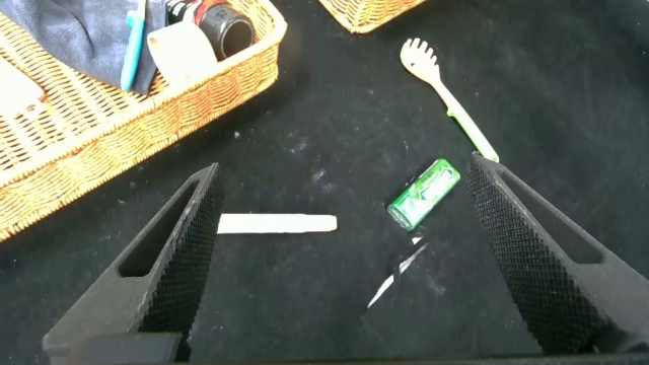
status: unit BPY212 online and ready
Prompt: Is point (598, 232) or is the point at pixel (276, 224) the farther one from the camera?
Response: point (598, 232)

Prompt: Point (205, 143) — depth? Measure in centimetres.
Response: 31.3 centimetres

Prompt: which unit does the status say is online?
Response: the unit that's online is BPY212.

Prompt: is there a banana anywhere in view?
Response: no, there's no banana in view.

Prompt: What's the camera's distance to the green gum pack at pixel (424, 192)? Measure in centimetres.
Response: 31.8 centimetres

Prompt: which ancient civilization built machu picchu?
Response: the inca

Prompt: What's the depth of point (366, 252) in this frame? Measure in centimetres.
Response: 30.3 centimetres

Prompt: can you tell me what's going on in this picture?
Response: a gripper's two dark jaws are open over a black surface with a small green item, a white stick-like piece and a pale back-scratcher-like tool on it, next to wicker baskets.

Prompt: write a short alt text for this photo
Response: open gripper jaws above a dark surface with a few small items and wicker baskets nearby.

